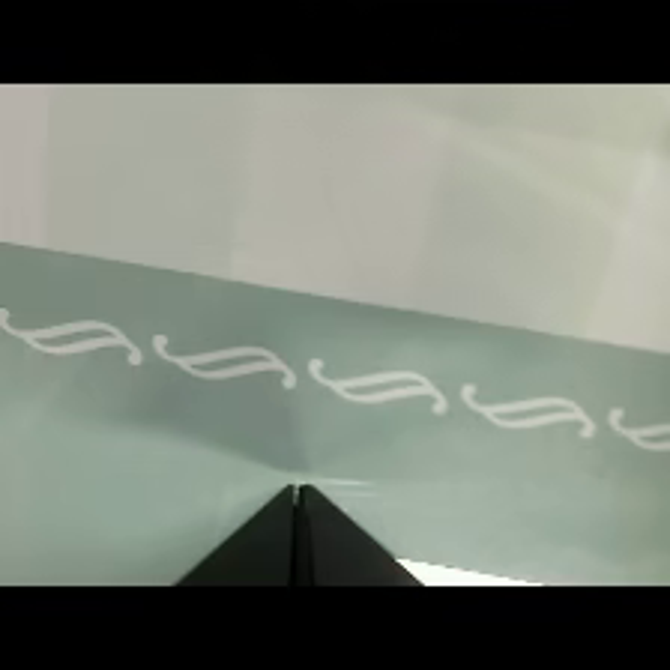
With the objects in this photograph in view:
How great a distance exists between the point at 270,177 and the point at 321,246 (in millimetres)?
19

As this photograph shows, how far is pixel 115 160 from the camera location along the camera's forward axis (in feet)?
0.493

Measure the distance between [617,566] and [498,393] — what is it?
0.216 feet

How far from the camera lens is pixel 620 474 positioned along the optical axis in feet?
0.594

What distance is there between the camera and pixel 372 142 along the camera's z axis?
149 millimetres

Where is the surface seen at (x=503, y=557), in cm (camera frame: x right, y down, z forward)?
(5.9, 5.2, 19.1)

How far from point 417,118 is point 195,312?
2.61 inches

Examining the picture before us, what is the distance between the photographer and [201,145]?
0.149 m

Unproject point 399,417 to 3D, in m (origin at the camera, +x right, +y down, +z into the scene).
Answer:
(0.028, 0.012, 0.176)

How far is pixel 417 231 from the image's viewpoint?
15.6 cm

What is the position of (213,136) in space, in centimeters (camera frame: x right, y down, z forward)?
(-1.7, -5.1, 14.8)

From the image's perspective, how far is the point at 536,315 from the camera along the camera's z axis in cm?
16.4

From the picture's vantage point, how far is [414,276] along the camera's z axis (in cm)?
16.1

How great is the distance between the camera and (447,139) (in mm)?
148

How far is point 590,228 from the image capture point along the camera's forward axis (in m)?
0.156

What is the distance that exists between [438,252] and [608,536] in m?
0.095

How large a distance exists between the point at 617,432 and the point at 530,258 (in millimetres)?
54
